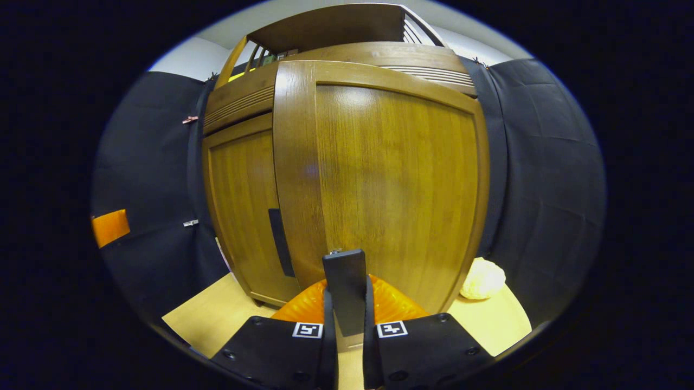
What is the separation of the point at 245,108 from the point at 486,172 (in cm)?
41.9

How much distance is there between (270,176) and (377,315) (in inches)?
10.43

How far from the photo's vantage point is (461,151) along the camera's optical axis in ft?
0.580

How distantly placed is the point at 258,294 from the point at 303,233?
455mm

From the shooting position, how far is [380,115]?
140mm

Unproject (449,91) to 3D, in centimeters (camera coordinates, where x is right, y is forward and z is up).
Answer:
(12.3, 14.6, 14.9)

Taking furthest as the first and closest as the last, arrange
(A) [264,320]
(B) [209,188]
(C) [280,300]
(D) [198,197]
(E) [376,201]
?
(D) [198,197], (C) [280,300], (B) [209,188], (E) [376,201], (A) [264,320]

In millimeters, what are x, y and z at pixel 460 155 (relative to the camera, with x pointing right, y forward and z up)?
(138, 178, 61)

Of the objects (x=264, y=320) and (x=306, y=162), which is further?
(x=306, y=162)

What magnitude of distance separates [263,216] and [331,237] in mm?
198

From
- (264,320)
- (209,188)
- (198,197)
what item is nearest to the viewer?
(264,320)

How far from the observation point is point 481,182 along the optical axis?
19.5 centimetres

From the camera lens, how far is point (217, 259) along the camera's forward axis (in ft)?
2.382

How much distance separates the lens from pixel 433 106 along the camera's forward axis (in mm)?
150

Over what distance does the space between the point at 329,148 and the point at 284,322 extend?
0.137 meters

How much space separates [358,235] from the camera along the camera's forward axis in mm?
158

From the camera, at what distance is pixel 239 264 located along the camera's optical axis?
358 mm

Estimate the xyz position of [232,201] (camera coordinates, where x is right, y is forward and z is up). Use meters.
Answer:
(-0.232, 0.292, -0.005)

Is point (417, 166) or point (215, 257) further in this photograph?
point (215, 257)

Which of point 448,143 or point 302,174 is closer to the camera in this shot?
point 302,174

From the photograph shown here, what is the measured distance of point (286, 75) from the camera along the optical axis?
104 mm

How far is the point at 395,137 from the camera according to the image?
150mm

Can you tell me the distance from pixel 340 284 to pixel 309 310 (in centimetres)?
3.2
